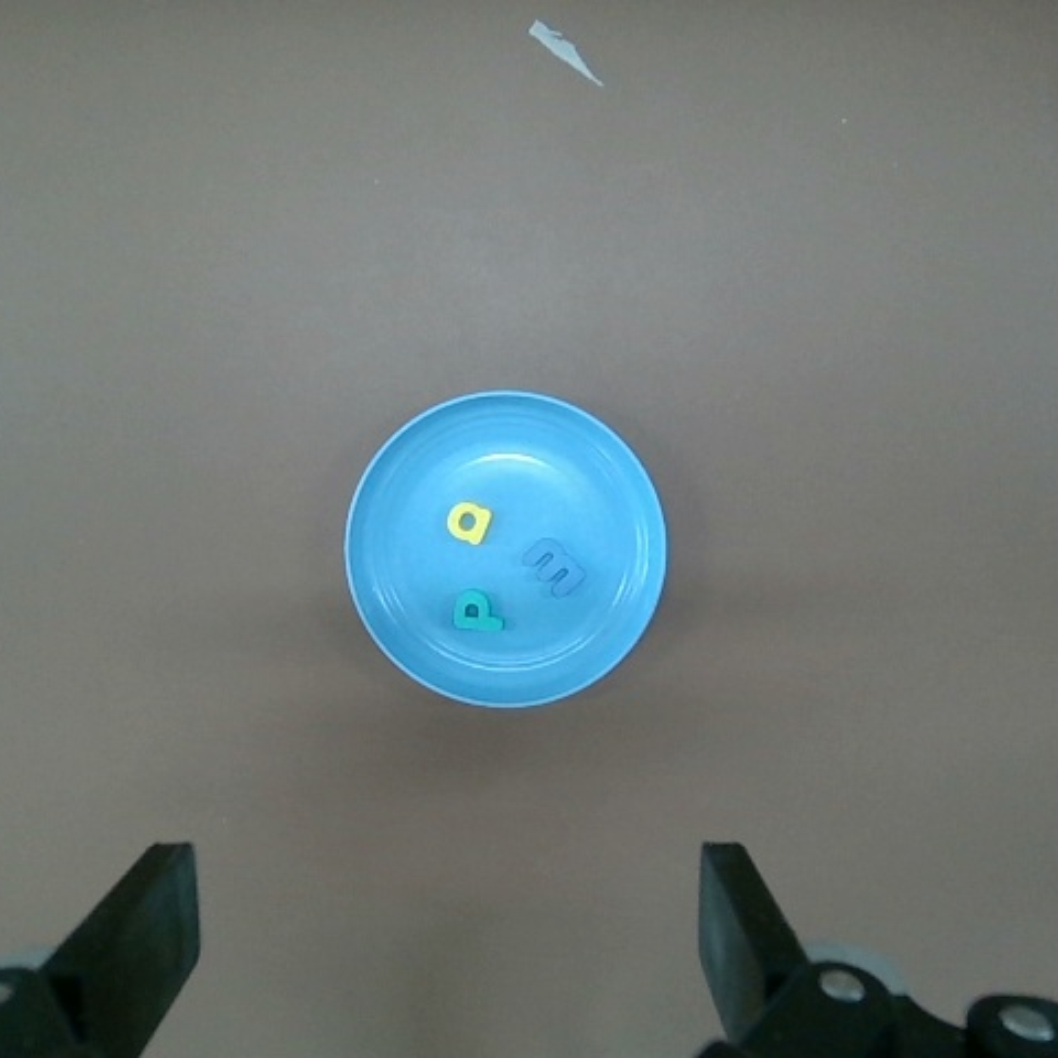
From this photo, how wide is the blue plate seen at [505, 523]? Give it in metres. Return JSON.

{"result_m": 0.197}

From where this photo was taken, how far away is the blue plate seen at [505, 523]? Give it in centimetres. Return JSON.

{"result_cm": 54.7}

